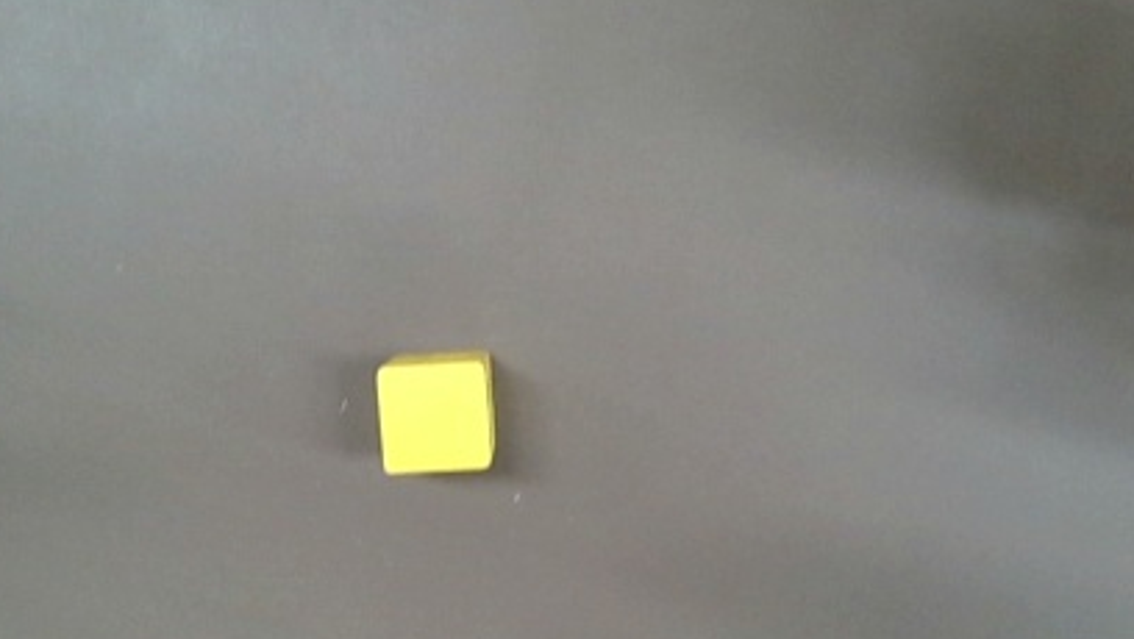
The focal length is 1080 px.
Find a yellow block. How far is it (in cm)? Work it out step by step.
Pixel: (434, 398)
Endpoints: (432, 353), (439, 469)
Size in the image = √((439 − 432)² + (469 − 353)²) = 116 px
Physical size ≈ 5.4 cm
Distance from the camera = focal length × physical size ÷ size in the image = 1080 × 5.4 ÷ 116 = 50.3 cm
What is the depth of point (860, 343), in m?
0.524
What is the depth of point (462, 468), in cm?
50.1
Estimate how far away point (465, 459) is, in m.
0.500
